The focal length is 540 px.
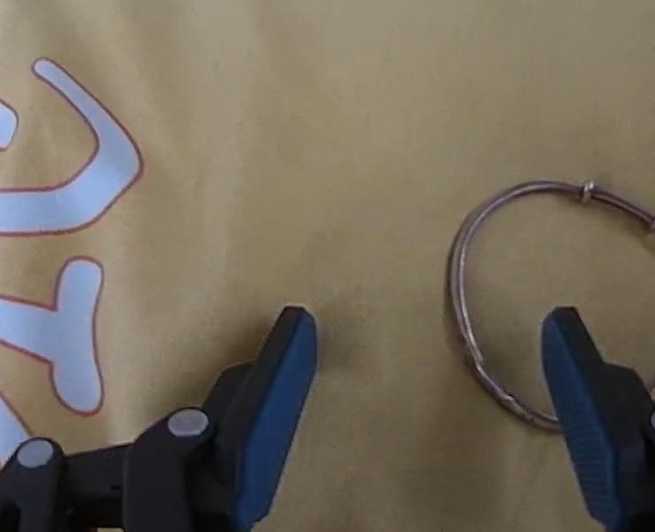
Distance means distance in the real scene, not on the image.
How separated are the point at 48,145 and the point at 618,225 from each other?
0.545ft

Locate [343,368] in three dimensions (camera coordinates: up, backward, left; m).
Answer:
(-0.023, -0.123, -0.003)

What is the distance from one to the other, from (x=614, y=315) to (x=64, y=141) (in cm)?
16.0

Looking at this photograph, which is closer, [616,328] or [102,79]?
[616,328]

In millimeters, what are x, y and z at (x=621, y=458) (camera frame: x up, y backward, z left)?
(-31, -69, -42)

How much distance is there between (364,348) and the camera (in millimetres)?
125

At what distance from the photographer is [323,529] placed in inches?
4.20

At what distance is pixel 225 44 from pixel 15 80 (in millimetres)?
75

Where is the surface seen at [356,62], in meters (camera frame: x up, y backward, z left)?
(0.062, -0.158, -0.008)

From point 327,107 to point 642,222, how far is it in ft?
0.32

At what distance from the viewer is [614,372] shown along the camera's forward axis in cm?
8.9

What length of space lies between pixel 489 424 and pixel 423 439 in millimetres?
16

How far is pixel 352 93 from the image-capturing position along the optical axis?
0.15 meters

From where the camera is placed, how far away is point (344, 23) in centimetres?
16.4

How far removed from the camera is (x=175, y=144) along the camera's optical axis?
145mm

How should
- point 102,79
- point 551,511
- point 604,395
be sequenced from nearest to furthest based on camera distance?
point 604,395 → point 551,511 → point 102,79

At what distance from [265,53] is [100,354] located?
0.10 m

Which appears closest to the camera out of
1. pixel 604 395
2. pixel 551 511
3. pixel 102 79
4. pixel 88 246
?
pixel 604 395

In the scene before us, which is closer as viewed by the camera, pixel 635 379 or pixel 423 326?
pixel 635 379

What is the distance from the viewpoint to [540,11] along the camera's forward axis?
6.38 inches

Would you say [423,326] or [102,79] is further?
[102,79]

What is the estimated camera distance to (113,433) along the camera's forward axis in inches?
4.49

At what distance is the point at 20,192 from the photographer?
13.8 cm
